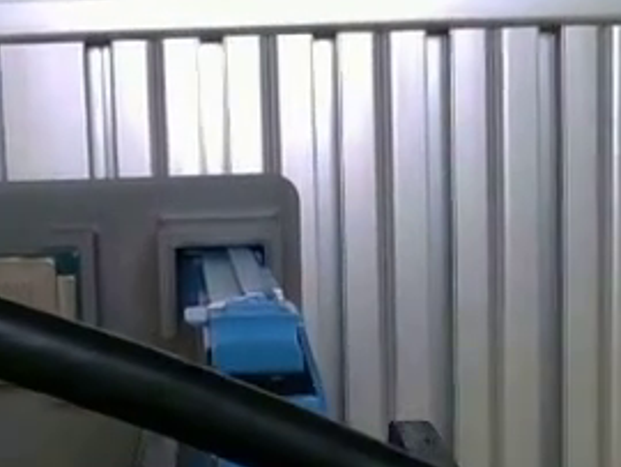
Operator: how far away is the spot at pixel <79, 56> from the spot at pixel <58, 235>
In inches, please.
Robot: 2.5
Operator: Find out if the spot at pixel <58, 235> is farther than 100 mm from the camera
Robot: Yes
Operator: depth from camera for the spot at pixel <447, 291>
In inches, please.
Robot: 13.2
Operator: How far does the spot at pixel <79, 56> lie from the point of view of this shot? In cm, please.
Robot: 31.1
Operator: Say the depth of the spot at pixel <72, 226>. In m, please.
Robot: 0.305
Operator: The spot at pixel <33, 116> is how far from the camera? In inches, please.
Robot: 12.2
